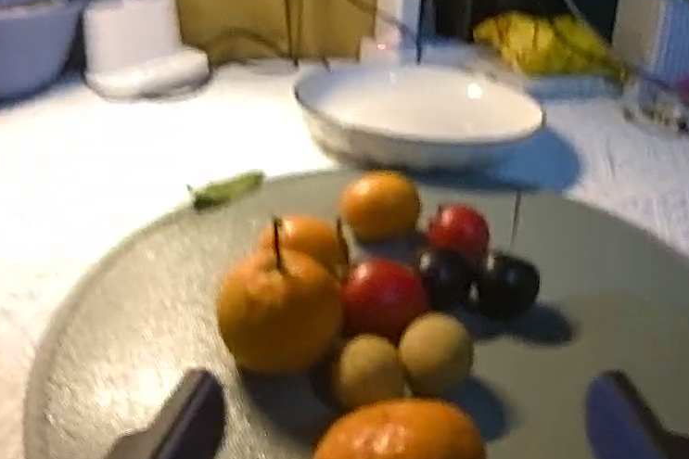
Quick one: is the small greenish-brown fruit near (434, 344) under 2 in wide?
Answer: yes
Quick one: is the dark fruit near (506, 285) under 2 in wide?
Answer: yes
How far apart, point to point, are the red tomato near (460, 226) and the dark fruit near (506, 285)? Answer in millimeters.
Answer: 39
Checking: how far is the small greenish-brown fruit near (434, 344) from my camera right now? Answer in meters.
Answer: 0.182
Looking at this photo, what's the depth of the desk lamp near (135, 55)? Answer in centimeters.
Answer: 44.9
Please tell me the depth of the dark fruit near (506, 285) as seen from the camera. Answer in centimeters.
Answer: 22.2
